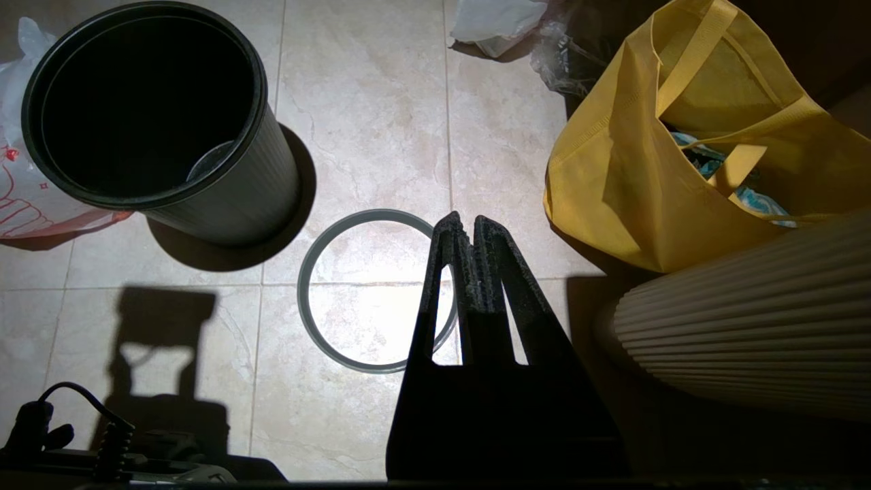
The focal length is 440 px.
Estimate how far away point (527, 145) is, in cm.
76.7
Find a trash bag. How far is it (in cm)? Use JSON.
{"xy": [41, 211], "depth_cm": 61.5}
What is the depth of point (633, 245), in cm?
60.0
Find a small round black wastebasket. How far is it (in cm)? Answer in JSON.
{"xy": [155, 141], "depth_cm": 64.3}
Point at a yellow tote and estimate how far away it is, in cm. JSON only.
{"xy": [697, 77], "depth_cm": 48.0}
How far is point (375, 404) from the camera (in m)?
0.650
